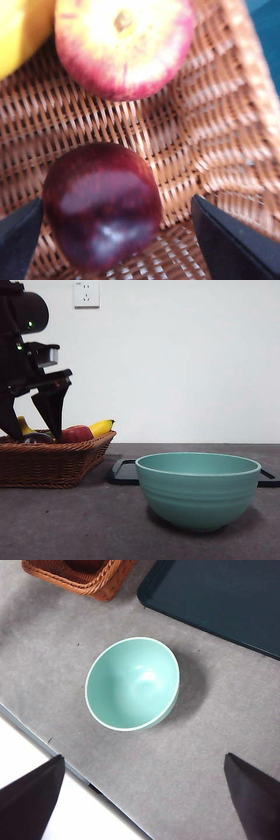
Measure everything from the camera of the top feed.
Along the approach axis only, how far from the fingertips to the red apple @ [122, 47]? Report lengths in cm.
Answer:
Around 2.0cm forward.
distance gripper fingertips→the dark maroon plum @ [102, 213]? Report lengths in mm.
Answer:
Approximately 10mm.
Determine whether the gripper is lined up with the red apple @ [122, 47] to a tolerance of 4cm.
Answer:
Nope
